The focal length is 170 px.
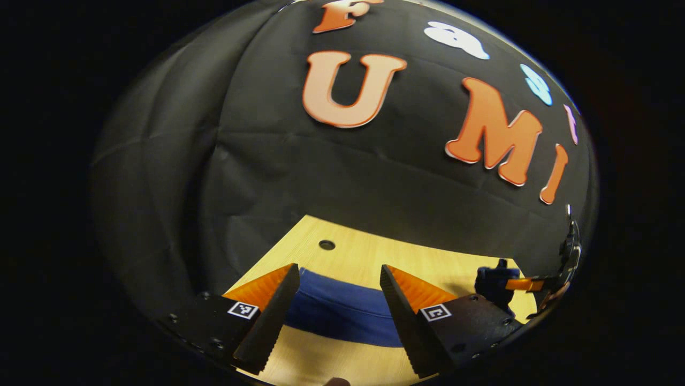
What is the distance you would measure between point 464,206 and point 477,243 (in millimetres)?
248

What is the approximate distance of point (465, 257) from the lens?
556 mm

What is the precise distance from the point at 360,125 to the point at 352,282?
0.47 metres

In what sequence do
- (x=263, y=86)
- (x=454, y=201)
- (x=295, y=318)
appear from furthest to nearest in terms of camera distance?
1. (x=454, y=201)
2. (x=263, y=86)
3. (x=295, y=318)

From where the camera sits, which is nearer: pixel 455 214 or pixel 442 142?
pixel 442 142

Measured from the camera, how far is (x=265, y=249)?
0.65m

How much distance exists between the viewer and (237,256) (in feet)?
2.00

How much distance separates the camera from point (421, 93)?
0.34 metres

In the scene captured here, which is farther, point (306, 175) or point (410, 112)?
point (306, 175)

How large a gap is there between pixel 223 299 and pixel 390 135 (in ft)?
1.61

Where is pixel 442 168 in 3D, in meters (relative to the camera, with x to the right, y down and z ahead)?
(0.291, -0.091, 0.430)

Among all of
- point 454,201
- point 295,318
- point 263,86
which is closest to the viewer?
point 295,318

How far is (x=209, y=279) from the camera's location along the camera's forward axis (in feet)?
1.58

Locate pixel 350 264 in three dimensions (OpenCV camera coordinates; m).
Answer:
(0.024, 0.217, 0.450)

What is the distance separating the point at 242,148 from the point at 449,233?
2.625 feet

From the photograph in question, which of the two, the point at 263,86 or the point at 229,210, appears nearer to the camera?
the point at 263,86

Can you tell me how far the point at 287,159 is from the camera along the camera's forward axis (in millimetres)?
499

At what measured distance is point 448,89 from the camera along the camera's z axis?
306 millimetres

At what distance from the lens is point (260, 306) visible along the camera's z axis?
0.236 feet

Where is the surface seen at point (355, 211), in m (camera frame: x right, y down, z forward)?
(0.046, 0.059, 0.588)

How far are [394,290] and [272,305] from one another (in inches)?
3.24

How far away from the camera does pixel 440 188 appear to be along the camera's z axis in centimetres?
46.5

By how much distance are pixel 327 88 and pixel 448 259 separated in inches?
30.54
